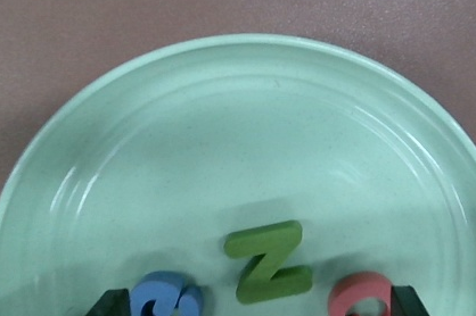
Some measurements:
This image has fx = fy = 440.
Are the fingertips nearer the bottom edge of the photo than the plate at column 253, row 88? yes
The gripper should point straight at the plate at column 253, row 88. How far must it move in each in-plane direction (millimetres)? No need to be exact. left: 3, then up: 77
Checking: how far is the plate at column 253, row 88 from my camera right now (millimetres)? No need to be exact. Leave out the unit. 170
